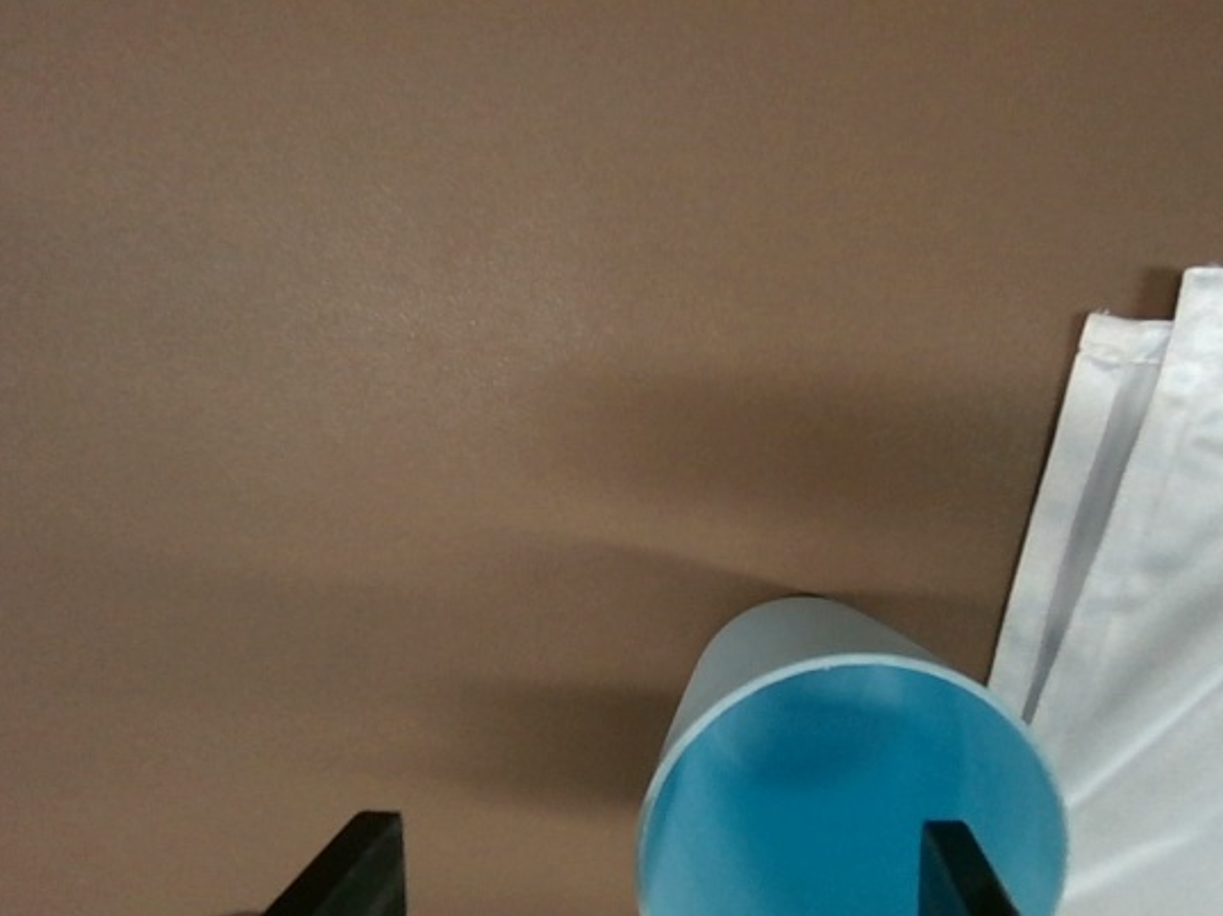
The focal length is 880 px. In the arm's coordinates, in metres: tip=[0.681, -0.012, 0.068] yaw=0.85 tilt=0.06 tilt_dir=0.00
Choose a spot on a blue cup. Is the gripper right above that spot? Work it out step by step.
Blue cup: at (826, 737)
Where the gripper would land: (663, 858)
Gap right in the picture ≈ 0.042 m
Gap up in the picture ≈ -0.004 m
Picture right, in the arm's axes = (cos(yaw), sin(yaw)) = (cos(0.85), sin(0.85)) = (0.660, 0.751)
Picture up, in the arm's axes = (-sin(yaw), cos(yaw)) = (-0.751, 0.660)
Move = gap right × picture right + gap up × picture up = 0.042 × (0.660, 0.751) + (-0.004) × (-0.751, 0.660) = (0.031, 0.029) m
Target = tip + move = (0.681, -0.012) + (0.031, 0.029) = (0.712, 0.017) m
Length of the move = √(0.031² + 0.029²) = 0.042 m
Lined up (within 0.02 m)? 0.042 ≥ 0.02, so no
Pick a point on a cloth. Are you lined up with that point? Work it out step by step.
Cloth: at (1219, 653)
Where the gripper would land: (663, 858)
Gap right in the picture ≈ 0.146 m
Gap up in the picture ≈ 0.017 m
Picture right, in the arm's axes = (cos(yaw), sin(yaw)) = (cos(0.85), sin(0.85)) = (0.660, 0.751)
Picture up, in the arm's axes = (-sin(yaw), cos(yaw)) = (-0.751, 0.660)
Move = gap right × picture right + gap up × picture up = 0.146 × (0.660, 0.751) + 0.017 × (-0.751, 0.660) = (0.084, 0.121) m
Target = tip + move = (0.681, -0.012) + (0.084, 0.121) = (0.765, 0.109) m
Length of the move = √(0.084² + 0.121²) = 0.147 m
Lined up (within 0.02 m)? 0.147 ≥ 0.02, so no
